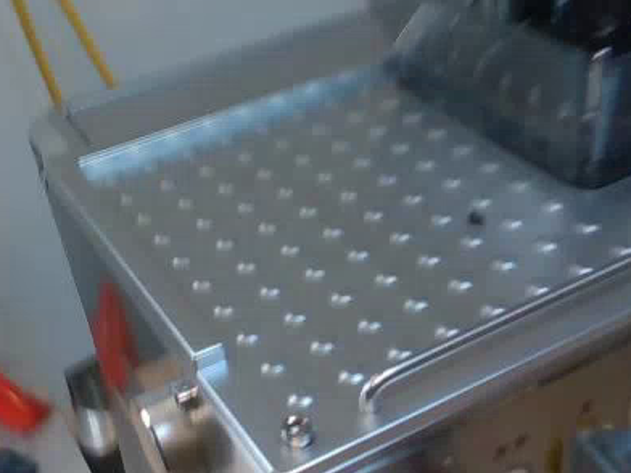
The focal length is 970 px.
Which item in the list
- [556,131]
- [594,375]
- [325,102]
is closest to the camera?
[594,375]

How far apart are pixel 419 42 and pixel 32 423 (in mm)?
415

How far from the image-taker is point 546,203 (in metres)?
0.357

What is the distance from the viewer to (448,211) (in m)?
0.359

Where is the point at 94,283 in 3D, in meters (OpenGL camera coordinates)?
(-0.093, -0.020, -0.408)

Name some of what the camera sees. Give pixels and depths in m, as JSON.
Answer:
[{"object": "espresso machine", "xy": [396, 256], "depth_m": 0.338}, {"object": "bean hopper", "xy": [573, 29], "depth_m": 0.379}]

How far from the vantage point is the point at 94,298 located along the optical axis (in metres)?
0.417

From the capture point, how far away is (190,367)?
0.310 metres

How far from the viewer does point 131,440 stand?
460mm

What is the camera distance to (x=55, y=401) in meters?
0.702

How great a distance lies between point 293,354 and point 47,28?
486mm

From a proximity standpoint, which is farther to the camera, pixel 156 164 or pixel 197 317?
pixel 156 164

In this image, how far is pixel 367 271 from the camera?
332 millimetres

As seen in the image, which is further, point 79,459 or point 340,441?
point 79,459

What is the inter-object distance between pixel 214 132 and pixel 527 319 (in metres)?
0.174

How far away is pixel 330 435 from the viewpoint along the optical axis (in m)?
0.274

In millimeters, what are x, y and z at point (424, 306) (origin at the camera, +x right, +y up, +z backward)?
(35, -23, -316)

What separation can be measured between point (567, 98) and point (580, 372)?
0.103 m
